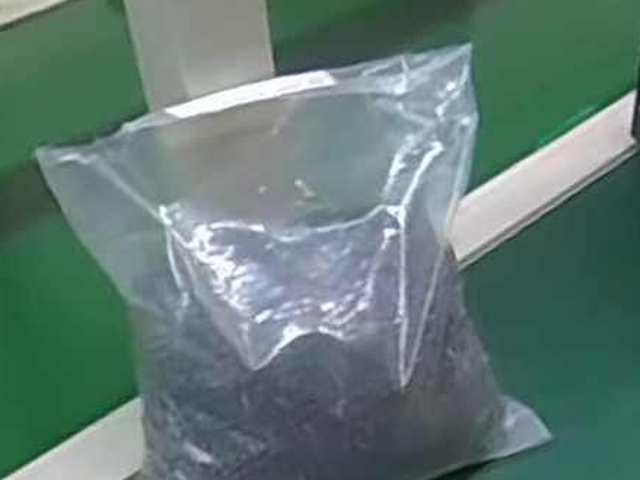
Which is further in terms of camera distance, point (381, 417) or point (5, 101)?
point (5, 101)

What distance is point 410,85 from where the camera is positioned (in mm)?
471

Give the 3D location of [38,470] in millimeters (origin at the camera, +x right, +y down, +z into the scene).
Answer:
(-131, 108, 514)

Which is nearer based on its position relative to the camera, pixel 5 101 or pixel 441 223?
pixel 441 223

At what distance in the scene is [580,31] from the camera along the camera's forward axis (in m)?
1.252

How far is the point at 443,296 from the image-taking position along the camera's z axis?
445 millimetres

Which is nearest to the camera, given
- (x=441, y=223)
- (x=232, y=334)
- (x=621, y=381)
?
(x=232, y=334)

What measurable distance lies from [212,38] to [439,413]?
176mm

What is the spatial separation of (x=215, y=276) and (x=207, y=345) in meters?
0.029

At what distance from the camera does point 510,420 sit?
49.3 cm

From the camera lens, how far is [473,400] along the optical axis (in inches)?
18.21

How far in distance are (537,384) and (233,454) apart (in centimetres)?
20.2

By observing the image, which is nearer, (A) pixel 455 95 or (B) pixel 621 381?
(A) pixel 455 95

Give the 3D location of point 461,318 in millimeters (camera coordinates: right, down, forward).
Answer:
(61, 34, 459)

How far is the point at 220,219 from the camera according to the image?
1.418ft

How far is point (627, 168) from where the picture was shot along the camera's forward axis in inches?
25.74

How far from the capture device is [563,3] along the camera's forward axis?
4.081 ft

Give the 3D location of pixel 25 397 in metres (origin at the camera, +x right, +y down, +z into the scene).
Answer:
(-0.247, 0.134, 0.930)

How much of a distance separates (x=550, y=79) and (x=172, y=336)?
954mm

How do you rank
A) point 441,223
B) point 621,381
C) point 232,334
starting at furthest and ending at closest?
point 621,381, point 441,223, point 232,334

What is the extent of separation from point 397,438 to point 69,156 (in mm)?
168

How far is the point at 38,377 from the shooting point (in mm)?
929
